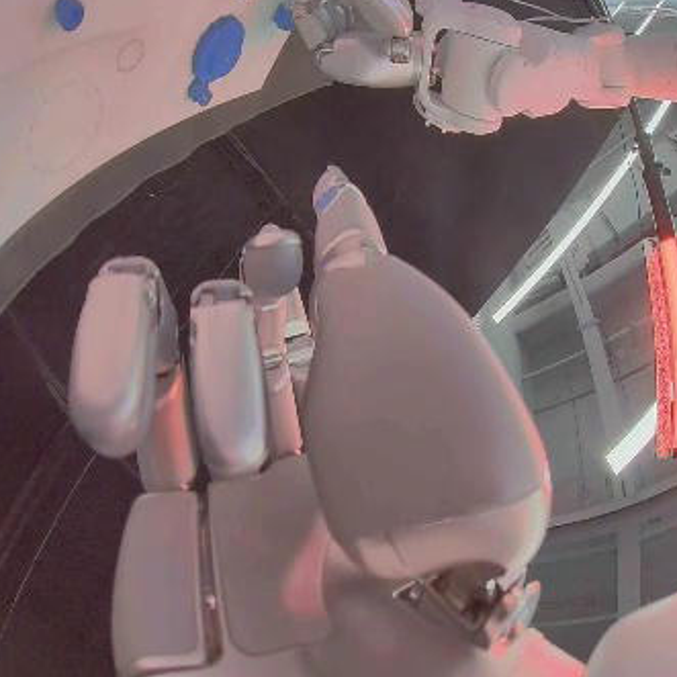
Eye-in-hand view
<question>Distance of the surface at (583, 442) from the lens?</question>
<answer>around 194.2 cm</answer>
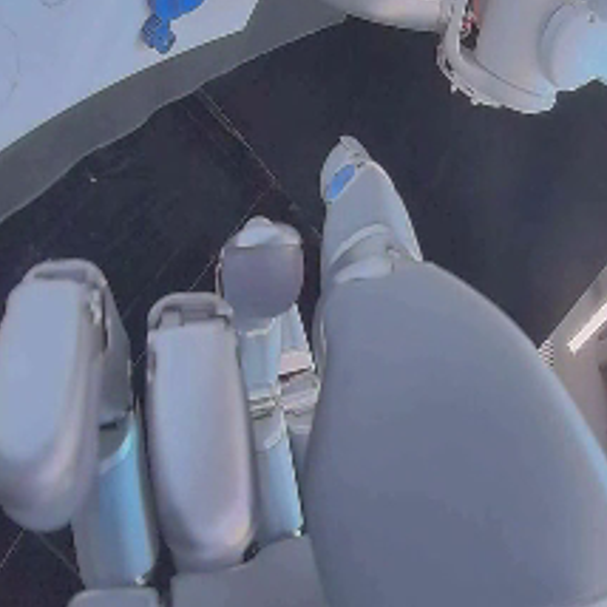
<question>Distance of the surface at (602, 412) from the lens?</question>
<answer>around 212.5 cm</answer>
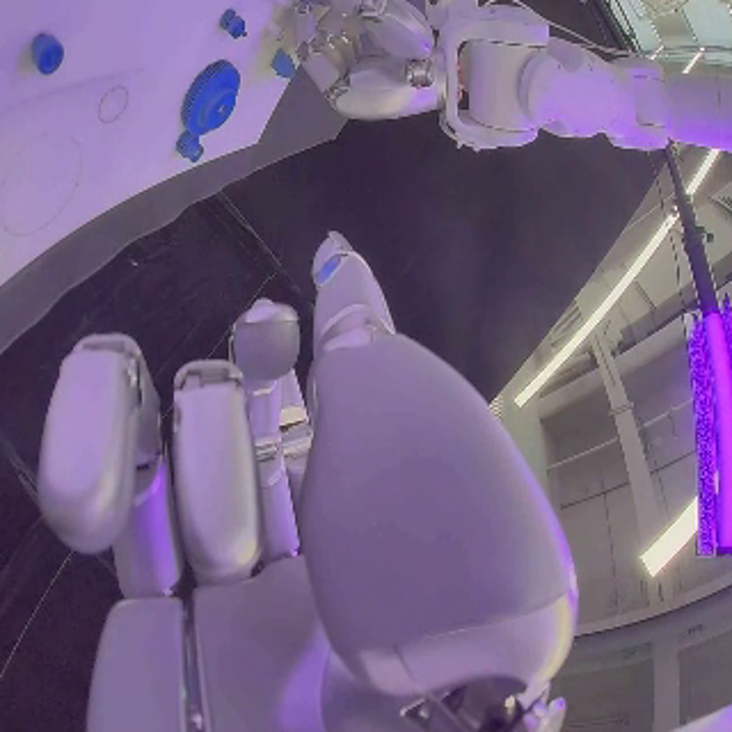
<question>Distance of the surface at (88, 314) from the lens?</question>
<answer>around 52.8 cm</answer>
